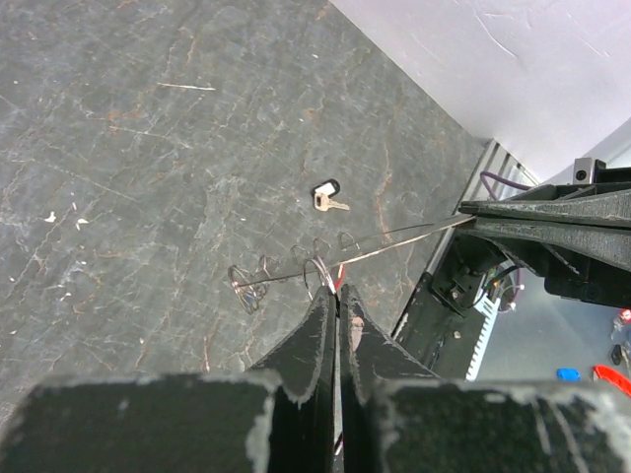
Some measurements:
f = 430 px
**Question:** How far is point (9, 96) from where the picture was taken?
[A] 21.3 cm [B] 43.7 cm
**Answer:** B

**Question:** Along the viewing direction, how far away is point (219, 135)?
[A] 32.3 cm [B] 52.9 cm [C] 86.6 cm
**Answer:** B

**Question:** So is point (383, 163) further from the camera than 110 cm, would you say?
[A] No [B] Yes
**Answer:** A

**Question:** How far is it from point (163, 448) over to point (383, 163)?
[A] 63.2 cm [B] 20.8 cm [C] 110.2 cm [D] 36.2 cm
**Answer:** A

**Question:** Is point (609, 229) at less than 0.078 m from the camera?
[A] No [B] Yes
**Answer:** A

